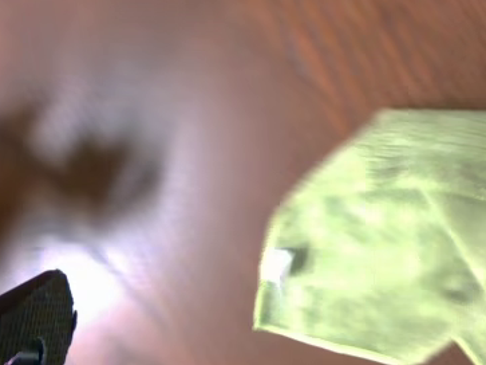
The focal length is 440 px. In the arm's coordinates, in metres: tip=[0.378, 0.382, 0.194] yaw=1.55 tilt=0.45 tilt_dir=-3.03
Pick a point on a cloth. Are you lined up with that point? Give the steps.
Cloth: at (462, 193)
Spot straight below the gripper: (295, 199)
Offset right in the image ≈ 0.110 m
Offset up in the image ≈ 0.005 m
Image right, in the arm's axes = (cos(yaw), sin(yaw)) = (cos(1.55), sin(1.55)) = (0.021, 1.000)
Image up, in the arm's axes = (-sin(yaw), cos(yaw)) = (-1.000, 0.021)
Move = offset right × image right + offset up × image up = 0.110 × (0.021, 1.000) + 0.005 × (-1.000, 0.021) = (-0.003, 0.110) m
Goal = tip + move = (0.378, 0.382) + (-0.003, 0.110) = (0.375, 0.492) m
Length of the move = √((-0.003)² + 0.110²) = 0.110 m
Lined up (within 0.02 m)? 0.110 ≥ 0.02, so no
